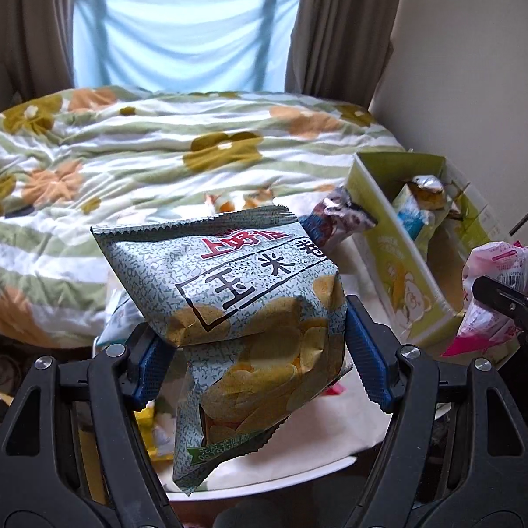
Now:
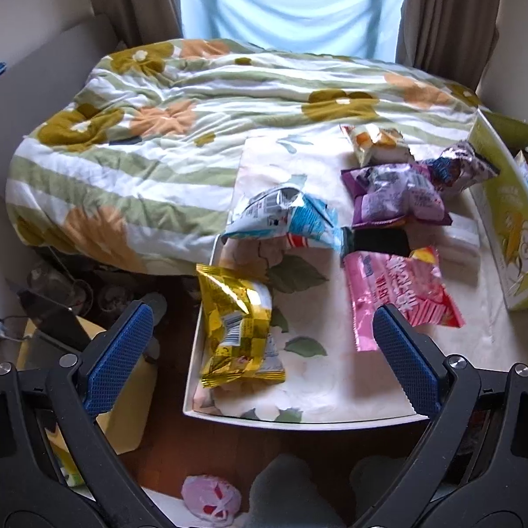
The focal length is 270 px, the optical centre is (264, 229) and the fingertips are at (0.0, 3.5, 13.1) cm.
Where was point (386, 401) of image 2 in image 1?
[285, 462]
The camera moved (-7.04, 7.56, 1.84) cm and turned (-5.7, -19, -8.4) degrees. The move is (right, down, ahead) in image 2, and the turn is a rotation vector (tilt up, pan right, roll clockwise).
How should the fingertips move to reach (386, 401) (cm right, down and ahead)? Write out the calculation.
Match in image 1: (285, 462)
Lens distortion: too large to triangulate
Depth ≈ 22.6 cm
Right of the camera ≈ 13.2 cm
Down from the camera ≈ 18.7 cm
From the fingertips = (right, down, depth) - fingertips = (13.2, 18.7, 22.6) - (0.0, 3.5, 13.1) = (13.2, 15.2, 9.5) cm
Between the fingers? no
